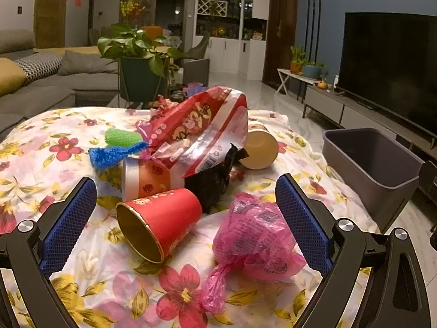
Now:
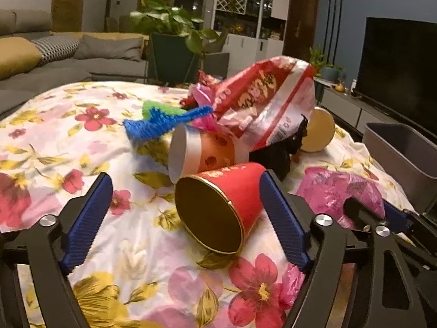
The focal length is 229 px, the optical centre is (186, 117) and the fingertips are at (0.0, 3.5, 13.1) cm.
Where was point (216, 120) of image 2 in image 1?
[150, 154]
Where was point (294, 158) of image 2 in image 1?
[236, 177]
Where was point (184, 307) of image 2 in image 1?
[123, 301]
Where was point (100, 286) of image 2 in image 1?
[65, 283]
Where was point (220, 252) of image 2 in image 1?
[152, 261]
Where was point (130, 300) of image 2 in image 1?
[85, 294]
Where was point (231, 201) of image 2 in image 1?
[149, 225]
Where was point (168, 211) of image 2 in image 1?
[115, 229]
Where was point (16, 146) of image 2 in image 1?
[3, 178]
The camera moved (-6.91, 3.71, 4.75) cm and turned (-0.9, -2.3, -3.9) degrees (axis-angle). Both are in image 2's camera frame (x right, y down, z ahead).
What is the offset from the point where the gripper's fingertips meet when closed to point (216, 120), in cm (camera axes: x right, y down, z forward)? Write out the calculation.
Match in image 1: (150, 154)
Lens distortion: small
With the camera's turn undone = (150, 154) rotated by (0.9, 2.3, 3.9) degrees = (157, 148)
Disparity in x = 157 - 216 = -59 px
Pixels from centre = 157 - 186 = -29 px
Depth = (focal length * move right - pixels from centre * move ahead) / disparity = (229 * (-6.91) - (-29) * 4.75) / (-59) = (-1582.39 - (-137.75)) / (-59) = -1444.64 / (-59) = 24.5 cm
Right of the camera = (x - centre x) * depth / focal length = (216 - 186) * 24.5 / 229 = 3.2 cm
Down from the camera = (y - centre y) * depth / focal length = (120 - 117) * 24.5 / 229 = 0.3 cm
Offset = (right, down, depth) - fingertips = (3.2, 0.3, 24.5) - (0.0, 3.5, 13.1) = (3.2, -3.2, 11.4) cm
Is that point where the fingertips would close? no
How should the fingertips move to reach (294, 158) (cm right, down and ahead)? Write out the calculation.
Match in image 1: (236, 177)
Lens distortion: too large to triangulate
Depth by eye: about 31.8 cm
Right of the camera: about 16.5 cm
Down from the camera: about 6.2 cm
Offset = (right, down, depth) - fingertips = (16.5, 6.2, 31.8) - (0.0, 3.5, 13.1) = (16.5, 2.7, 18.7) cm
Is that point where the fingertips would close? no
